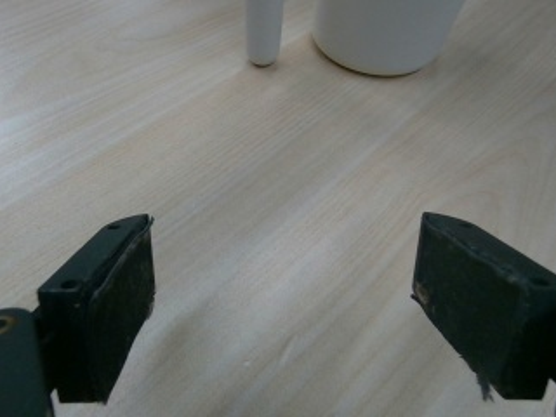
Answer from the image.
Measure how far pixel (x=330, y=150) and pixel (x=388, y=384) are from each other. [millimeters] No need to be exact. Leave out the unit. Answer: 97
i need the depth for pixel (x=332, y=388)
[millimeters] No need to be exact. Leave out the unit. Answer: 114
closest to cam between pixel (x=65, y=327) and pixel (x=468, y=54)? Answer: pixel (x=65, y=327)
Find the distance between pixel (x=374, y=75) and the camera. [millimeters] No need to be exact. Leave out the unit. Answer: 202
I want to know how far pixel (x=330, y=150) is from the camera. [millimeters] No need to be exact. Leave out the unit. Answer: 170
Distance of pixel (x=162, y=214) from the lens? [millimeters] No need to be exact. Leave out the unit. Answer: 144
